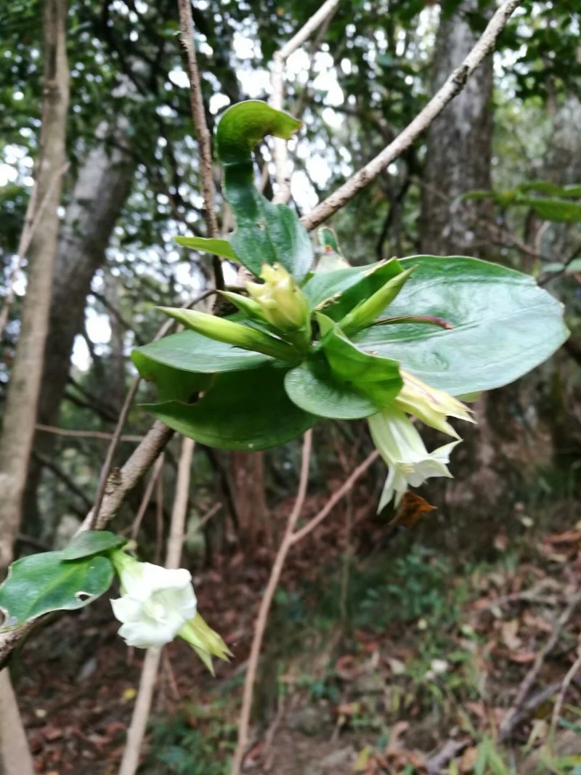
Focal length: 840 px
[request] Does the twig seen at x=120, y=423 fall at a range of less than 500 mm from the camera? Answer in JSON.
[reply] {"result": true}
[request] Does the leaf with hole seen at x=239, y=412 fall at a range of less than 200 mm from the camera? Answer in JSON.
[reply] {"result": false}
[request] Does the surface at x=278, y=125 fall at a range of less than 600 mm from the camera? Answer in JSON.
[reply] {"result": true}
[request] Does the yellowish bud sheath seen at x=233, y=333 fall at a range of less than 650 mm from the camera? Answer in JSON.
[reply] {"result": true}
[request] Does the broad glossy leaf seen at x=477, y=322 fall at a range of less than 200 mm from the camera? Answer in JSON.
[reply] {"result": false}
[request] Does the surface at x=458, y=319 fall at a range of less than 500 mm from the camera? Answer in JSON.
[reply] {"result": true}
